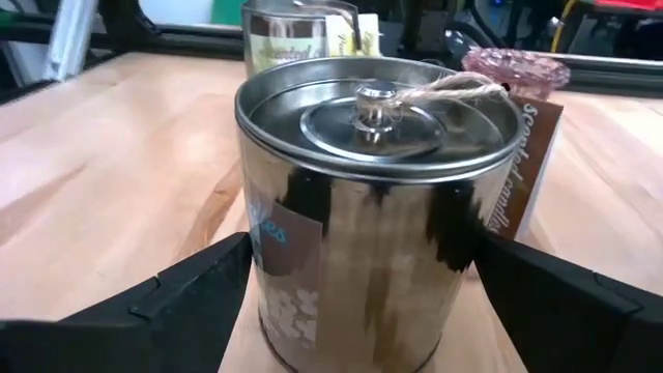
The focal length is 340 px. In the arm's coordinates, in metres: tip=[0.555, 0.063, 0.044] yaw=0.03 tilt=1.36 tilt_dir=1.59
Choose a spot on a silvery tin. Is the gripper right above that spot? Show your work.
Silvery tin: pixel (378, 208)
Going straight down, the gripper lands at: (371, 244)
Offset right in the picture ≈ -0.004 m
Offset up in the picture ≈ -0.026 m (as if seen from straight overhead; perspective puts the point's pixel above the landing spot)
Picture right, in the arm's axes = (cos(yaw), sin(yaw)) = (cos(0.03), sin(0.03)) = (1.000, 0.030)
Picture up, in the arm's axes = (-sin(yaw), cos(yaw)) = (-0.030, 1.000)
Move = offset right × picture right + offset up × picture up = -0.004 × (1.000, 0.030) + (-0.026) × (-0.030, 1.000) = (-0.003, -0.026) m
New position = tip + move = (0.555, 0.063) + (-0.003, -0.026) = (0.552, 0.037) m
Distance to move = √((-0.003)² + (-0.026)²) = 0.026 m
Lined up (within 0.02 m)? 0.026 ≥ 0.02, so no
